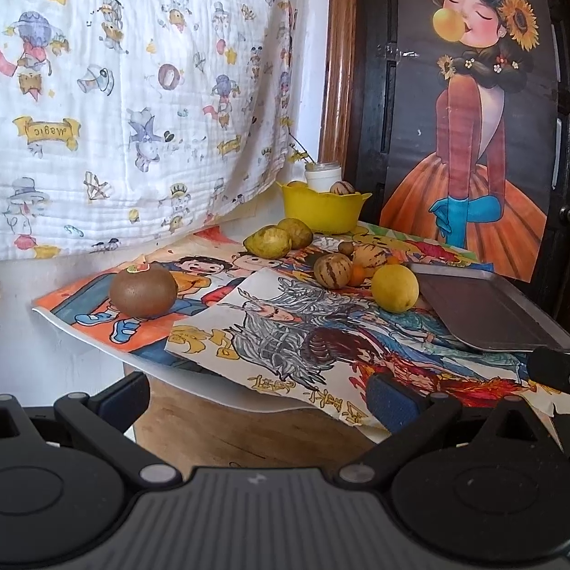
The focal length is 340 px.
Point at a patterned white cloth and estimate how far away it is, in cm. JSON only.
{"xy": [80, 113], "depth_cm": 25.7}
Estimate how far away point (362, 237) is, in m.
0.759
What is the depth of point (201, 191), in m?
0.464
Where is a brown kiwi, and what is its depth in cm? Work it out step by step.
Pixel: (143, 292)
Edges: (141, 269), (146, 319)
Apparent size = √((146 − 141)² + (319 − 269)²) = 50 px
Physical size ≈ 4.5 cm
Distance from the camera = focal length × physical size / apparent size = 340 × 4.5 / 50 = 30.6 cm
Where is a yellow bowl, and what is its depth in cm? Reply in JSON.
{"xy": [320, 211], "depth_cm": 68.4}
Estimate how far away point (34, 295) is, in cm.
29.4
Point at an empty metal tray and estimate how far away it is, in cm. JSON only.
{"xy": [487, 309], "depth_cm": 40.0}
